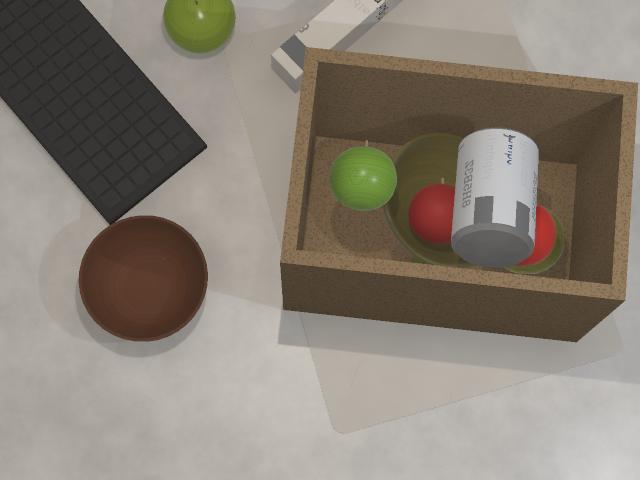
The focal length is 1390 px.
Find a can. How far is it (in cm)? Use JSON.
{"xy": [495, 197], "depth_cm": 122.3}
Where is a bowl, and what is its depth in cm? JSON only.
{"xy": [143, 278], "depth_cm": 142.0}
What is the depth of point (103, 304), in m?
1.400
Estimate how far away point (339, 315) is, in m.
1.412
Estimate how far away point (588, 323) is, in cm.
131.2
